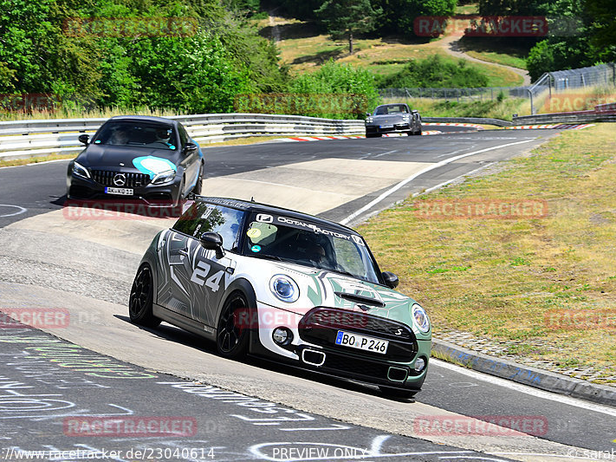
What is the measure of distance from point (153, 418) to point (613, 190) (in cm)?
1652

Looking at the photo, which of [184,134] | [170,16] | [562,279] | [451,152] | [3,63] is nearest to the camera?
[562,279]

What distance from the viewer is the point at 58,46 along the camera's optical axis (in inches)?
1617

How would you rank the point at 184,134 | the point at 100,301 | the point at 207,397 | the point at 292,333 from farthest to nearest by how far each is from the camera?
the point at 184,134
the point at 100,301
the point at 292,333
the point at 207,397

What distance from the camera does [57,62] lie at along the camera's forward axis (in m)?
41.4

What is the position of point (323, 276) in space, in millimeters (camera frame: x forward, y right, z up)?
(8116, 147, -431)

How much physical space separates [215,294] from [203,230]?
47.3 inches

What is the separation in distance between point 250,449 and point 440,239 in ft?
39.8

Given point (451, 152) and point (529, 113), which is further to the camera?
point (529, 113)

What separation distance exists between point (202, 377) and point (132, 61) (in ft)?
145

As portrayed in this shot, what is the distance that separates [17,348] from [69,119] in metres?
22.4

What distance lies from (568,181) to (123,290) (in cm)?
1325

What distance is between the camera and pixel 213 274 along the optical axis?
27.8ft

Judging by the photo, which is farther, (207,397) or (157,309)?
(157,309)

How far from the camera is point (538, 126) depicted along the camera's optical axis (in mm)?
52128

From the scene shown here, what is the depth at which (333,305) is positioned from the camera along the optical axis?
7.71m

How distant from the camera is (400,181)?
23733 mm

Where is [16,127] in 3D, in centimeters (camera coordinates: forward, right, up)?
(2617, -877, 311)

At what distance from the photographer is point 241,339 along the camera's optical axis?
25.6 feet

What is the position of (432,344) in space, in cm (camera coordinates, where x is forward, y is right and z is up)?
(1047, 151, -138)

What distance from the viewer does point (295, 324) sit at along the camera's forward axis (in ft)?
24.9

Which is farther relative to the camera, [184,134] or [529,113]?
[529,113]

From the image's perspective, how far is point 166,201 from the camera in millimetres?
16115
